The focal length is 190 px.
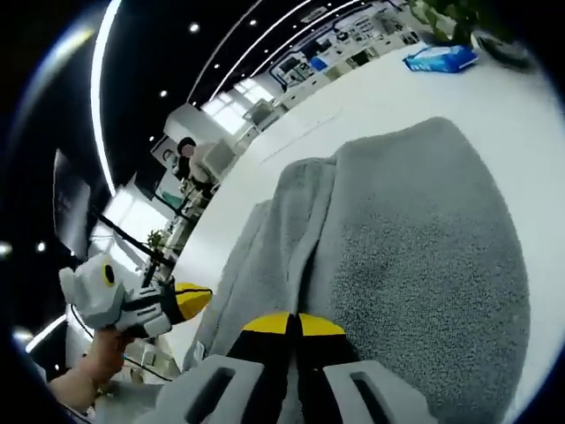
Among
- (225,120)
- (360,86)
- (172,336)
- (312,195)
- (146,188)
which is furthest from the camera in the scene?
(225,120)

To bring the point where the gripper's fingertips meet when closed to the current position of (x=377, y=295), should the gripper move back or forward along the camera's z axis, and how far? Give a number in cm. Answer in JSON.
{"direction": "back", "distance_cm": 3.3}

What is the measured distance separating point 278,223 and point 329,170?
0.082 metres

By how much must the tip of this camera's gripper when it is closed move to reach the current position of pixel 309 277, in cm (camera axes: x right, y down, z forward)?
(0.3, -1.6, 0.7)

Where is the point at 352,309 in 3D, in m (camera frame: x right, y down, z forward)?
(0.038, 0.052, 0.100)

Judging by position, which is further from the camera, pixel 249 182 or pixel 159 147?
pixel 159 147

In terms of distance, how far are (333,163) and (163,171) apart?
72.53 inches

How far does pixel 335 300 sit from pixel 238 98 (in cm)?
630.3

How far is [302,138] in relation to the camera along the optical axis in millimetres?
429

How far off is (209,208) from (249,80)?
6.295 meters

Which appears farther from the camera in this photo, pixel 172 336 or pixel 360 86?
pixel 360 86

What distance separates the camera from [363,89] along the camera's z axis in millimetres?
367

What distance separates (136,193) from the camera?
2688 mm

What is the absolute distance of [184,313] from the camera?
0.168m

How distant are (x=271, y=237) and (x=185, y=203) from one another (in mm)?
1807

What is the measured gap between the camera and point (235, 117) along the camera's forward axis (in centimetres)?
455.8

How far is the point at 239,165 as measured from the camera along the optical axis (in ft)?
2.955

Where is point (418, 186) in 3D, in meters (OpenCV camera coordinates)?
(0.096, -0.028, 0.113)

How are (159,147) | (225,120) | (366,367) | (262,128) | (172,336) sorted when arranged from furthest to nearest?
(225,120) > (159,147) > (262,128) > (172,336) > (366,367)

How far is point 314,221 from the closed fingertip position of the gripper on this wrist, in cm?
7.1

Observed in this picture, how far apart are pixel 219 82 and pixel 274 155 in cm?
530.6

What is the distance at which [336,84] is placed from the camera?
2.041 ft

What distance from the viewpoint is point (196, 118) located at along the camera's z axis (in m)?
3.144

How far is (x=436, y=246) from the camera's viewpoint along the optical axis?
84 millimetres

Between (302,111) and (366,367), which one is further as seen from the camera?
(302,111)

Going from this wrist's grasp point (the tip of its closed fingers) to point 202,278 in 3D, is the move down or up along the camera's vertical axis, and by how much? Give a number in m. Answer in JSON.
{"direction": "down", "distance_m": 0.058}

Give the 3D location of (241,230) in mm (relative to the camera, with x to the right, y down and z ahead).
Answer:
(-91, 12, 339)
